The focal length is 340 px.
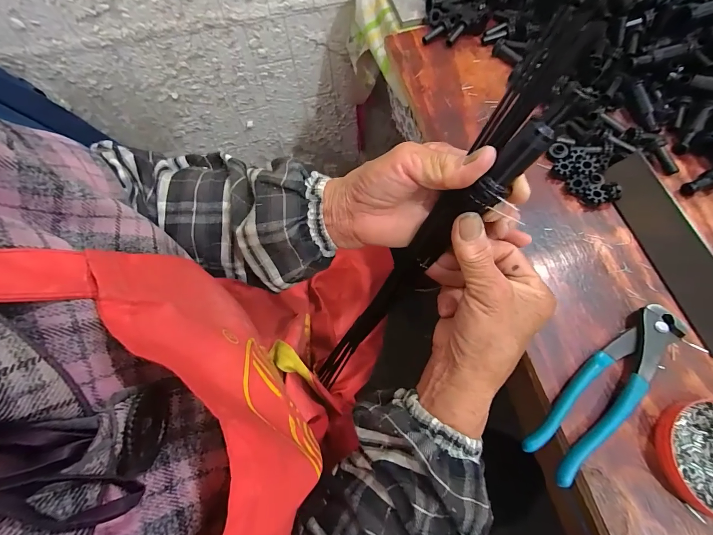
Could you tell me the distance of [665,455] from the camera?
249 millimetres

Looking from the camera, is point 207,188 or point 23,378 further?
point 207,188

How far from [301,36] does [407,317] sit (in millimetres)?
635

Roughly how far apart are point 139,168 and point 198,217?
0.193ft

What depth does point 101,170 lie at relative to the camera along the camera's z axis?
23.4 cm

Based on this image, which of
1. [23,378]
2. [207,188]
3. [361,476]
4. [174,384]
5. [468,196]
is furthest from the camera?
[207,188]

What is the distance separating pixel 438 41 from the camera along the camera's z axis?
44.0 centimetres

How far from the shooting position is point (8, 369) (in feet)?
0.397

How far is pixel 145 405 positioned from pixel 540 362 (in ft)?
0.934

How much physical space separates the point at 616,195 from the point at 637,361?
15.5 centimetres

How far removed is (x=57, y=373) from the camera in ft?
0.434

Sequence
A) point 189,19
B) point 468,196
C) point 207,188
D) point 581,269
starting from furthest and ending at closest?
point 189,19 → point 581,269 → point 207,188 → point 468,196

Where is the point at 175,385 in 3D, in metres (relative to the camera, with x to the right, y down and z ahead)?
(-0.100, 0.065, 0.186)

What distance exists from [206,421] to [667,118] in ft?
1.678

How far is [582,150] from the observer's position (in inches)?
13.67

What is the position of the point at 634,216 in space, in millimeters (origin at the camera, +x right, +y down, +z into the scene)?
(265, -48, 322)

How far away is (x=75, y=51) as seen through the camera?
1.919ft

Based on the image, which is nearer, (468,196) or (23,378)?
(23,378)

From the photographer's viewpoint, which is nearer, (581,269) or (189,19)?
(581,269)

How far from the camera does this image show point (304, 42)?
66.4 cm

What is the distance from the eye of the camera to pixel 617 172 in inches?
13.01

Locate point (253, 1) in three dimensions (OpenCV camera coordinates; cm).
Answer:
(-17.7, -45.7, 57.9)

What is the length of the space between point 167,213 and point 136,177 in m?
0.036
